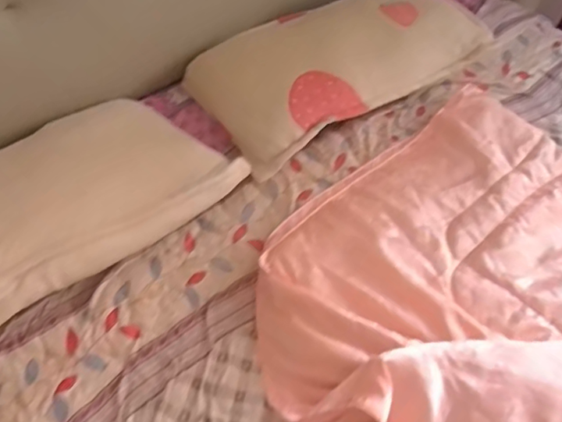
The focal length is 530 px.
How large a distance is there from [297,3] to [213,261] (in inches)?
28.18

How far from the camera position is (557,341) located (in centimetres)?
91.4

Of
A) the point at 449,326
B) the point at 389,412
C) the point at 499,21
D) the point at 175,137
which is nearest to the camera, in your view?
the point at 389,412

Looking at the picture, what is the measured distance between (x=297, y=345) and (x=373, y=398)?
180 mm

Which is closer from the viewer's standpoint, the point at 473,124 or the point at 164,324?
the point at 164,324

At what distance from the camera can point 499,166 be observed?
3.695 ft

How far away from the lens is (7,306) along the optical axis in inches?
34.05

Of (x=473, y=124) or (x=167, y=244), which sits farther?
(x=473, y=124)

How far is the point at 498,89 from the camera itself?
1315 millimetres

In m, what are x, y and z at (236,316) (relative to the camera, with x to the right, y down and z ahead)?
(-0.082, 0.193, 0.974)

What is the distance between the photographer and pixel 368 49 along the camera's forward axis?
119.9cm

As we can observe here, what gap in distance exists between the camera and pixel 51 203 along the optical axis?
0.932 m

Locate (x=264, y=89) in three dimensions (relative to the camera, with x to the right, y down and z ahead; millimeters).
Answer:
(-34, -260, 1140)

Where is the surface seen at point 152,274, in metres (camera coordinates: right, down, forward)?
(-0.245, 0.121, 1.015)

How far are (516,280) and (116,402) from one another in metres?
0.741

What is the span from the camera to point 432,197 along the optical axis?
3.595 ft

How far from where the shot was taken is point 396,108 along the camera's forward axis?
4.118ft

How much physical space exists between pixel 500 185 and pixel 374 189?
26.5 cm

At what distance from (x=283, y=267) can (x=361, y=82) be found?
474 mm

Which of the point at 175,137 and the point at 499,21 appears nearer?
the point at 175,137

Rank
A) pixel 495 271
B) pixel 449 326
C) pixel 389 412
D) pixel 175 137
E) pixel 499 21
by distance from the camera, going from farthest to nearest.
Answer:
pixel 499 21 → pixel 175 137 → pixel 495 271 → pixel 449 326 → pixel 389 412

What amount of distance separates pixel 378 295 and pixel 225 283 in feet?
0.945

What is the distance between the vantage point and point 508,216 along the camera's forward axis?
106.6cm
